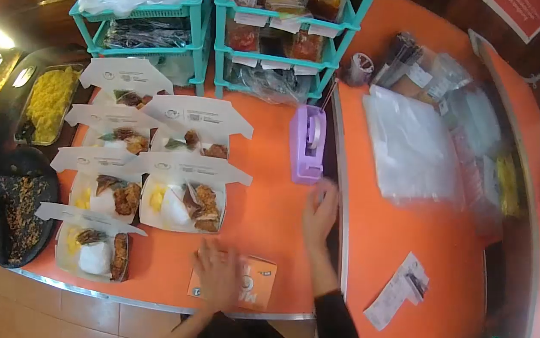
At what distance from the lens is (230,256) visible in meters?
0.52

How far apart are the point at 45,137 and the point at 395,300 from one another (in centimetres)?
107.1

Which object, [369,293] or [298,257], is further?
[298,257]

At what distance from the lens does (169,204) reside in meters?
0.57

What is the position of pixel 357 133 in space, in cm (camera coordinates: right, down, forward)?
(23.7, -9.7, 68.3)

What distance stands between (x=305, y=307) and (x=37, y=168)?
2.794 feet

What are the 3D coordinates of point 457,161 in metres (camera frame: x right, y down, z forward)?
(0.627, -0.037, 0.710)

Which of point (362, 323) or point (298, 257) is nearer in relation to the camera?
point (362, 323)

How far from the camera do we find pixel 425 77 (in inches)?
26.22

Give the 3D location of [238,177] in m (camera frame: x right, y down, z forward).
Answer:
(-0.069, 0.019, 0.576)

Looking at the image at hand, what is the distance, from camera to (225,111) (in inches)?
22.60

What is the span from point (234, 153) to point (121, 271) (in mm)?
420

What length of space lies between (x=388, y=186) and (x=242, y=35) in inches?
20.80

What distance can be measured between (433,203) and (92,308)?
1.62 m

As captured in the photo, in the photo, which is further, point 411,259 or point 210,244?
point 411,259

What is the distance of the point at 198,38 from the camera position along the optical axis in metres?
0.53

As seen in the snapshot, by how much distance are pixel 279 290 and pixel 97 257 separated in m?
0.46

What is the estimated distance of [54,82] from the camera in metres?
0.61

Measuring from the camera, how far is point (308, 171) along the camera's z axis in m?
0.63

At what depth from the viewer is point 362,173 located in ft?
2.09

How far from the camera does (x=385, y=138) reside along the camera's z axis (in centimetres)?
65.2
